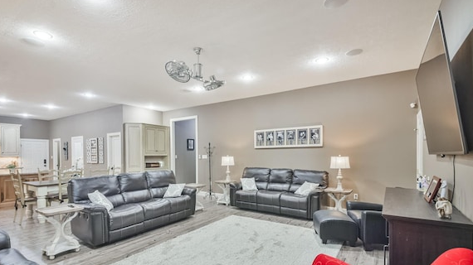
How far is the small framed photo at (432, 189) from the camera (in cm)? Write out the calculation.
Endpoints: (438, 177), (427, 201)
Physical span ≈ 25.2 cm
Apparent span = √((438 − 427)² + (201 − 177)²) = 26 px
Focal length ≈ 230 px
Distance from the camera = focal length × physical span ÷ apparent span = 230 × 25.2 ÷ 26 = 222.9 cm
